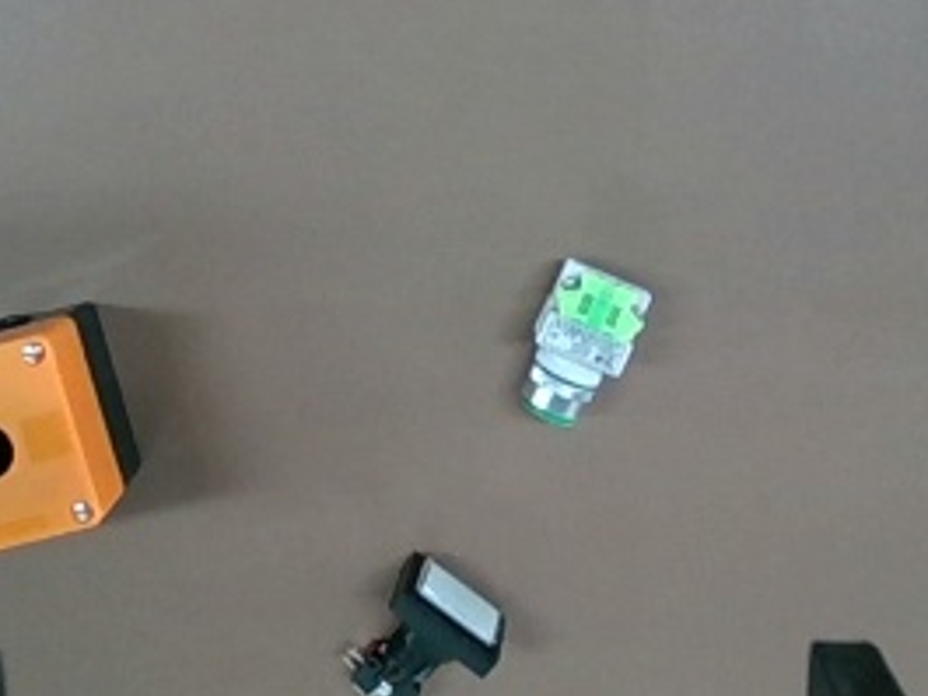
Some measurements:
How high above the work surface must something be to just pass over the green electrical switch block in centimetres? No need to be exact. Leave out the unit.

3

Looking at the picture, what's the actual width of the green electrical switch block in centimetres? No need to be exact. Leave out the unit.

4

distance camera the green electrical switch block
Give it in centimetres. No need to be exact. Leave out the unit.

54

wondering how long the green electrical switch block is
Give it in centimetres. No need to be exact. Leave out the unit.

7

